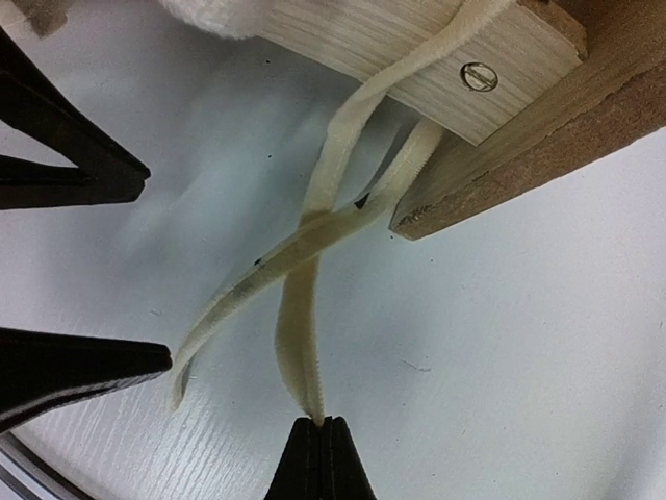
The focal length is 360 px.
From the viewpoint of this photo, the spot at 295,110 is 6.9 inches away.
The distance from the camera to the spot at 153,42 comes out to 6.6 inches.
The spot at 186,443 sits 5.6 inches from the camera.
